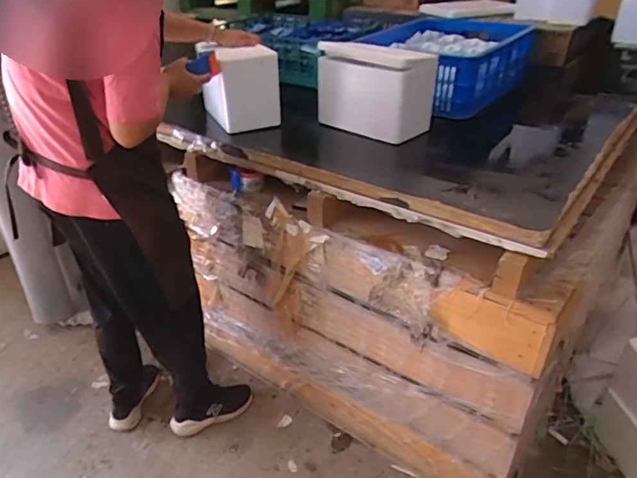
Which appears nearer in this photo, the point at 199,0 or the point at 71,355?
the point at 71,355

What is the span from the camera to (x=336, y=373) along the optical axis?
1361 millimetres

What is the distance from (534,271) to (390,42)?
98.7 cm

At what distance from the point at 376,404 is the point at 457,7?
1527 mm

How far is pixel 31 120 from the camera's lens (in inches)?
37.63

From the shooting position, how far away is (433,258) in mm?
1052

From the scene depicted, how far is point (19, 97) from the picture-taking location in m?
0.939

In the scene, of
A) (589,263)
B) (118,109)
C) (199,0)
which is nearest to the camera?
(118,109)

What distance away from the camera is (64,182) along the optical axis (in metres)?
1.001

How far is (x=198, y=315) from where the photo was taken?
133.4 cm

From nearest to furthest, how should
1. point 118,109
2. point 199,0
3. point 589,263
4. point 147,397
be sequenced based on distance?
point 118,109, point 589,263, point 147,397, point 199,0

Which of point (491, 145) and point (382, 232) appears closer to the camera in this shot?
point (382, 232)

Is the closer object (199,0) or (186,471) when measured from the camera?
(186,471)

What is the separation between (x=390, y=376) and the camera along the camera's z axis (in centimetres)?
123.9

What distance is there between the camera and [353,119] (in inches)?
52.37

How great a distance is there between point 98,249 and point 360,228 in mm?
604

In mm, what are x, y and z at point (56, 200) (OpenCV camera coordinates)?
(-556, -82, 1023)

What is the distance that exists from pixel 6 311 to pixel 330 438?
1.314m

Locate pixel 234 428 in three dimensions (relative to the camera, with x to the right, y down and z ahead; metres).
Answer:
(-0.254, 0.568, 1.467)

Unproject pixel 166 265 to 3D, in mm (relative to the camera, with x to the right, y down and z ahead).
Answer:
(-367, 65, 1172)

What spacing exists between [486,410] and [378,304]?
0.324 m

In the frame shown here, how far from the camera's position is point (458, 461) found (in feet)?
4.054

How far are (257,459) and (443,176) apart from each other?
91.8 cm
